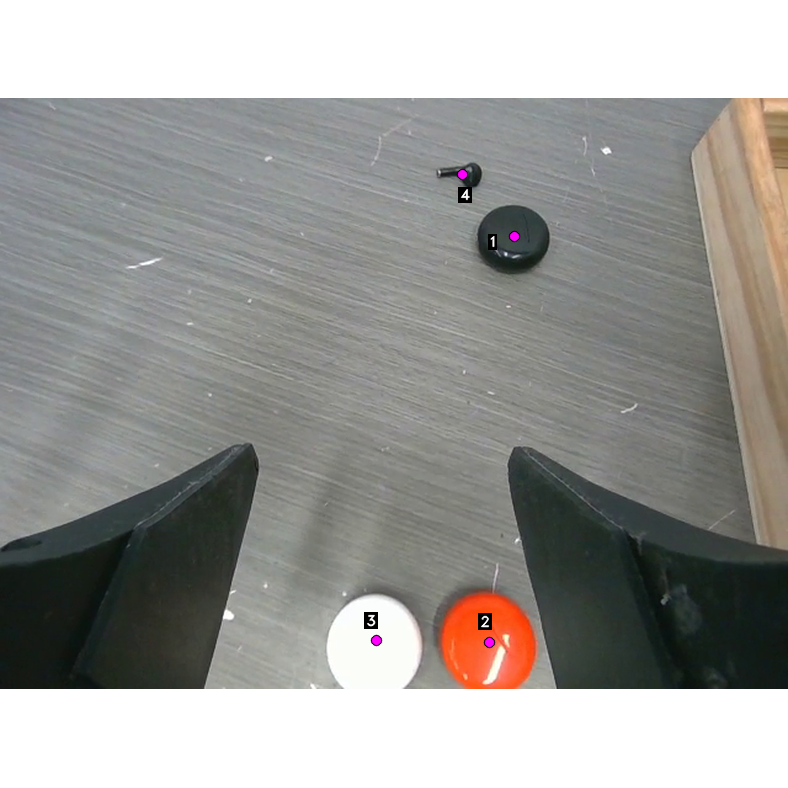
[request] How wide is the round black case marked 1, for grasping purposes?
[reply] It's about 1.9 inches across.
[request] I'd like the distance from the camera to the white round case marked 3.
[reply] 9.7 inches or so.
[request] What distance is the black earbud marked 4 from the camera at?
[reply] It's about 14.0 inches away.
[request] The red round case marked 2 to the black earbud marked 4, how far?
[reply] ~12.2 inches
